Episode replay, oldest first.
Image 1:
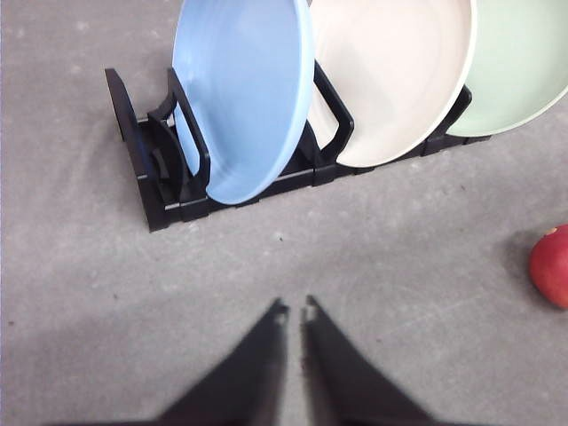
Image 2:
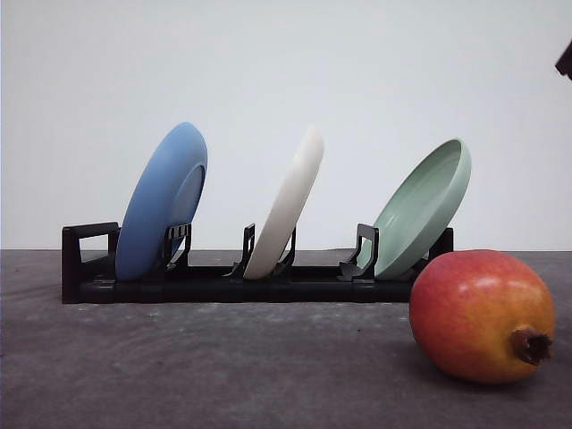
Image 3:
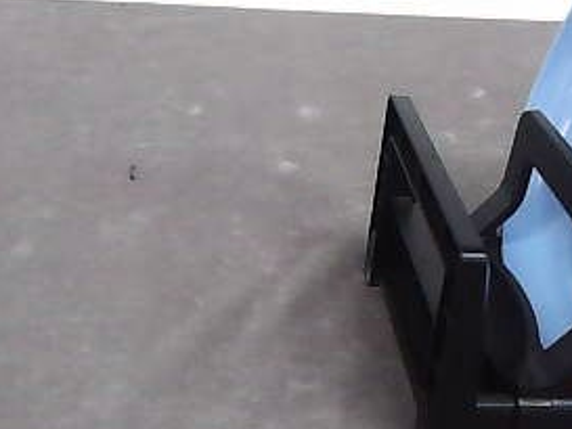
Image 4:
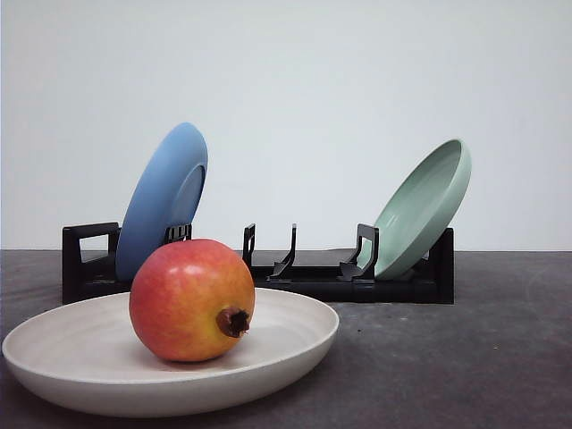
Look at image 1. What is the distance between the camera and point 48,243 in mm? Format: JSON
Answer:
{"estimate_mm": 337}
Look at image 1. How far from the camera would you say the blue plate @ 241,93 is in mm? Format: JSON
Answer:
{"estimate_mm": 353}
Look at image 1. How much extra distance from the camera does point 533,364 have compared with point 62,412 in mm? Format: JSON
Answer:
{"estimate_mm": 77}
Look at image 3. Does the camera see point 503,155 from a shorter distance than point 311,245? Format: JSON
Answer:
{"estimate": false}
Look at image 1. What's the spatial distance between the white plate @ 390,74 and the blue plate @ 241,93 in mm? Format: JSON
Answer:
{"estimate_mm": 143}
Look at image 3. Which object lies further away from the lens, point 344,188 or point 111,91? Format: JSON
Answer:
{"estimate": "point 111,91"}
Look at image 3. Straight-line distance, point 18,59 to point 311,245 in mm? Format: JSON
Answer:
{"estimate_mm": 277}
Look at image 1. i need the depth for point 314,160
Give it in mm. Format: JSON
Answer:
{"estimate_mm": 399}
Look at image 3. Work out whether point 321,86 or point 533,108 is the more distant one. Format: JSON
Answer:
{"estimate": "point 321,86"}
